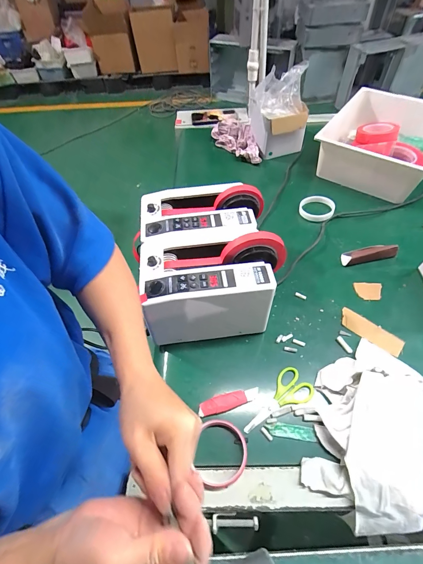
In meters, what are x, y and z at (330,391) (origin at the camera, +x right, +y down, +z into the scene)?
(0.194, 0.177, 0.464)

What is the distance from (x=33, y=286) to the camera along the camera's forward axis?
9.97 inches

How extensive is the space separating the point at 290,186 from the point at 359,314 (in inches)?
16.07

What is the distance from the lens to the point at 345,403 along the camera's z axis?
43.8 centimetres

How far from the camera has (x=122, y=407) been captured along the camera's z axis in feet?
0.77

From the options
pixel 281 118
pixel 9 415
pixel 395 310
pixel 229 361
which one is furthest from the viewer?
pixel 281 118

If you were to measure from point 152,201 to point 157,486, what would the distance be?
0.46m

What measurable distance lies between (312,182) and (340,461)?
2.273 ft

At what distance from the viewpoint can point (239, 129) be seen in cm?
91.3

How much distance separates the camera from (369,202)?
2.447 ft

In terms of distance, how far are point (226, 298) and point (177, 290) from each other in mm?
74

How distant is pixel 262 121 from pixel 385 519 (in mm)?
904

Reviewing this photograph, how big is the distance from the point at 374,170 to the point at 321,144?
0.15m

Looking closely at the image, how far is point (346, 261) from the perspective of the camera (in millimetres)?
626

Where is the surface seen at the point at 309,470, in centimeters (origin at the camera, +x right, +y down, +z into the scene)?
(13.6, 26.3, 39.9)

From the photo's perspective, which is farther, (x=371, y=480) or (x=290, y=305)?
(x=290, y=305)

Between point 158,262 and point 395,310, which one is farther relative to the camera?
point 395,310

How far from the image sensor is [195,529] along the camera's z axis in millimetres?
201

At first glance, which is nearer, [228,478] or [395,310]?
[228,478]

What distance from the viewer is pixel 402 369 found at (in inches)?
18.25

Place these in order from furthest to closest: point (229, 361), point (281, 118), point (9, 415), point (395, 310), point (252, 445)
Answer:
point (281, 118)
point (395, 310)
point (229, 361)
point (252, 445)
point (9, 415)

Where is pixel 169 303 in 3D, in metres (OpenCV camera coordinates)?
(-0.063, 0.031, 0.423)

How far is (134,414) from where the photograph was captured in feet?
0.74
